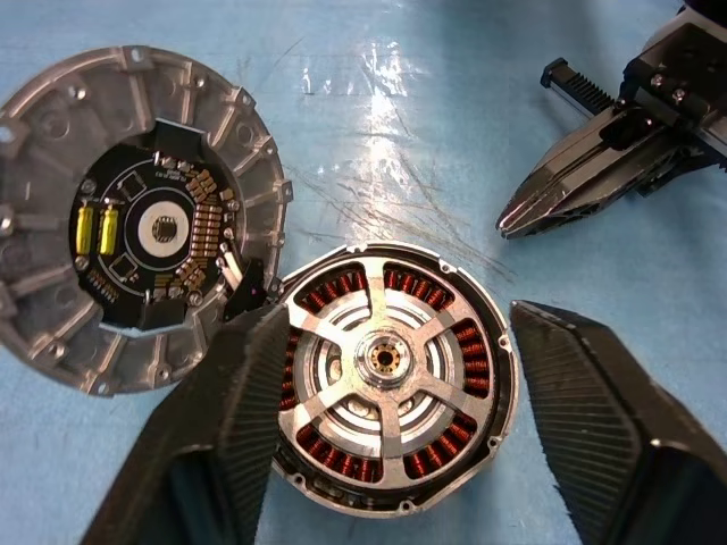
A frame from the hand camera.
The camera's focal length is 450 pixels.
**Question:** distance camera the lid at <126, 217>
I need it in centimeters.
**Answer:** 11.9

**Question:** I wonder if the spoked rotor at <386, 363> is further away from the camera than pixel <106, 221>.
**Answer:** Yes

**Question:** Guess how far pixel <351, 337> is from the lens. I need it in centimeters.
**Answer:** 15.4

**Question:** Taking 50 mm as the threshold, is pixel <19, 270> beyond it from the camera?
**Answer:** Yes

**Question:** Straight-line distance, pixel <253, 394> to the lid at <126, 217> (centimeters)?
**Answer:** 7.4

